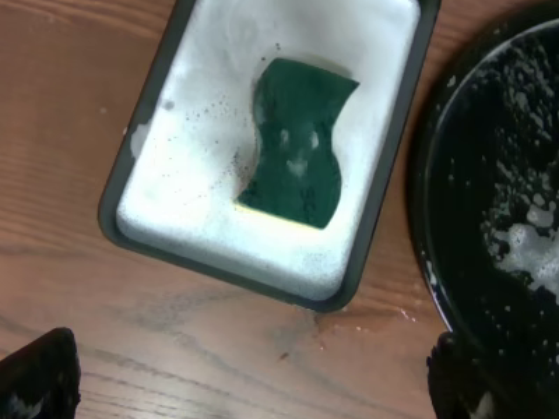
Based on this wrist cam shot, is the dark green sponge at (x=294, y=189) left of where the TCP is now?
no
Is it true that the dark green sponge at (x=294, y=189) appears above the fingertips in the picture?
yes
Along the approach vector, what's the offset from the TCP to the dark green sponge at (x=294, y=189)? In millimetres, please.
219 millimetres
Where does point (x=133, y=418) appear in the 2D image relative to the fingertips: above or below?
below
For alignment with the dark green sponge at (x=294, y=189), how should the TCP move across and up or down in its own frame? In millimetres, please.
right: 27 millimetres, down: 65 millimetres
